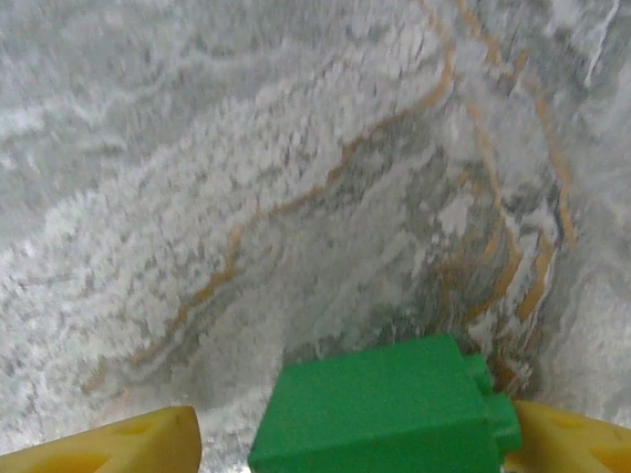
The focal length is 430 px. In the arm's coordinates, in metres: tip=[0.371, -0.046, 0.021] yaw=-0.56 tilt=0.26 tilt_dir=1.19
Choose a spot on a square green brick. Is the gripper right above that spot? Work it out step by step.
Square green brick: pixel (378, 439)
Where the gripper would land: (350, 425)
Gap right in the picture ≈ 0.005 m
Gap up in the picture ≈ 0.011 m, after correcting for the viewing angle (in raw pixels, the point is below the landing spot)
Picture right, in the arm's axes = (cos(yaw), sin(yaw)) = (cos(-0.56), sin(-0.56)) = (0.847, -0.531)
Picture up, in the arm's axes = (-sin(yaw), cos(yaw)) = (0.531, 0.847)
Move = gap right × picture right + gap up × picture up = 0.005 × (0.847, -0.531) + 0.011 × (0.531, 0.847) = (0.010, 0.007) m
New position = tip + move = (0.371, -0.046) + (0.010, 0.007) = (0.381, -0.039) m
Distance to move = √(0.010² + 0.007²) = 0.012 m
Lined up (within 0.02 m)? 0.012 < 0.02, so yes
